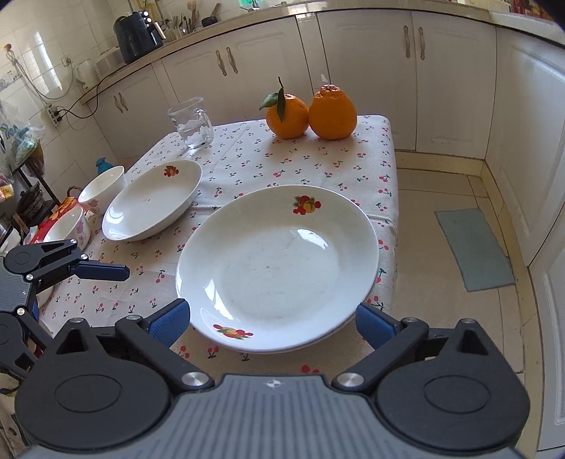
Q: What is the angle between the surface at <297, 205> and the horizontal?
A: Around 44 deg
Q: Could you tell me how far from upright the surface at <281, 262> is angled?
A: Around 74 deg
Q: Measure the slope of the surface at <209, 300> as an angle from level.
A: Around 46 deg
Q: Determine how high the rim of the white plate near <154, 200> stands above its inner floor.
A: Around 0.030 meters
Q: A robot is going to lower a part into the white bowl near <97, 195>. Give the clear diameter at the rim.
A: Around 0.100 meters
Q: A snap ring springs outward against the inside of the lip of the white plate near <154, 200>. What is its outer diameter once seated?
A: Around 0.169 meters
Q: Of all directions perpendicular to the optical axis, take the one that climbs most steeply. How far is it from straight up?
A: Around 43 deg
